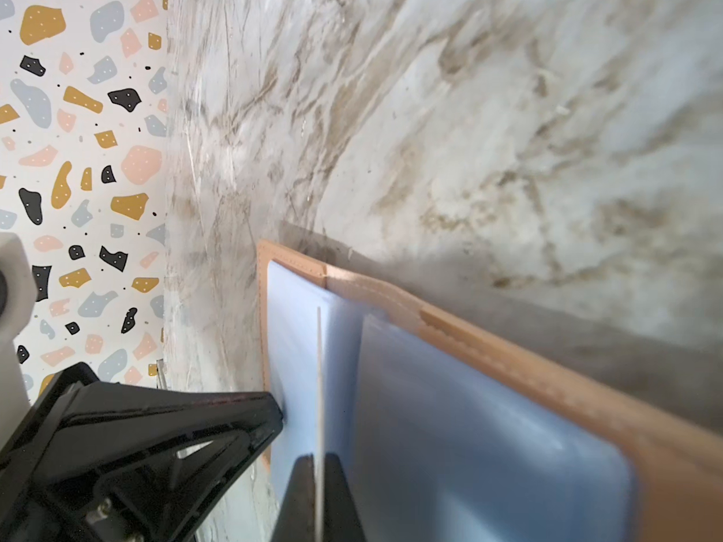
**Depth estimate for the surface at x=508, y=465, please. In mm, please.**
I'd estimate 68 millimeters.

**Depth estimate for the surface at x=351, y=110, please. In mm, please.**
I'd estimate 124 millimeters.

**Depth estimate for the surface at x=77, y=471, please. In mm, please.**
I'd estimate 120 millimeters.

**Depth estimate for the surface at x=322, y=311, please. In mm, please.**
I'd estimate 115 millimeters.

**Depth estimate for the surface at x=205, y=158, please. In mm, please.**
I'd estimate 305 millimeters.

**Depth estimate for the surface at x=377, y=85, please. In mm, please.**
I'd estimate 112 millimeters.

